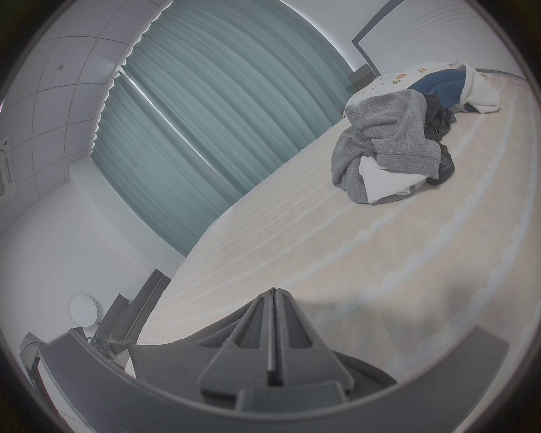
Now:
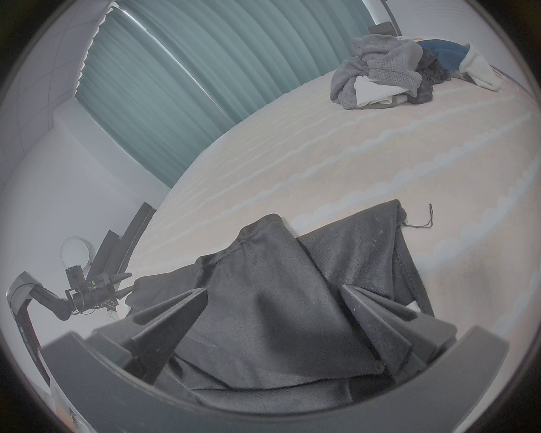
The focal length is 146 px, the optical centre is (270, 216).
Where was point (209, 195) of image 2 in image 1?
[214, 304]
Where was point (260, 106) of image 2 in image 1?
[262, 176]
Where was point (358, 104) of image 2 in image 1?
[370, 201]
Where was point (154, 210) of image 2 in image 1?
[165, 277]
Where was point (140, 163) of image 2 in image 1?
[153, 230]
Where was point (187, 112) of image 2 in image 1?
[195, 184]
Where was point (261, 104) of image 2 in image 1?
[264, 174]
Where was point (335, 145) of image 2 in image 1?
[349, 278]
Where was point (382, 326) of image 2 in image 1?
on the gripper
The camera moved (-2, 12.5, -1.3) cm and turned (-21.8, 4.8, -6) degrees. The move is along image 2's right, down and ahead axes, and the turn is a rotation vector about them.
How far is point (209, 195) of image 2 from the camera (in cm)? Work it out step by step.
Same point in image 1: (214, 304)
Lens distortion: too large to triangulate
Depth ≈ 36.3 cm
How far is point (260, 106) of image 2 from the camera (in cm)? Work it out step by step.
Same point in image 1: (262, 176)
Lens distortion: too large to triangulate
Depth ≈ 122.8 cm
